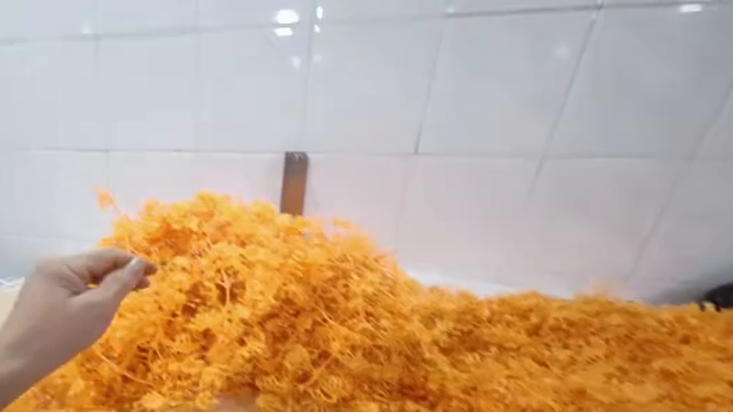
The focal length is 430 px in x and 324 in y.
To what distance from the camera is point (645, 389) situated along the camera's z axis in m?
0.419

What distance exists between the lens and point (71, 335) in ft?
0.584

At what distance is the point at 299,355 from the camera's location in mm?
386

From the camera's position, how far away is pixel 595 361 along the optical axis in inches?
19.45

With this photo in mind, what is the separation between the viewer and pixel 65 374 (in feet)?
0.910

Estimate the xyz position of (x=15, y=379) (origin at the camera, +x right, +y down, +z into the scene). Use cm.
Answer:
(-16.1, 10.8, 15.3)

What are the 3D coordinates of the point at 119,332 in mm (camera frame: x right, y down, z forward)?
(-234, 162, 364)

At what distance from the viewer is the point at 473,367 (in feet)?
1.596

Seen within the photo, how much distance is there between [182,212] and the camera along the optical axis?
455 millimetres

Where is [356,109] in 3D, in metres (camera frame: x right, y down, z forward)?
(-0.020, -0.166, 0.646)

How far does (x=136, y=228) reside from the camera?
1.495 ft

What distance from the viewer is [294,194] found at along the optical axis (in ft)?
2.107
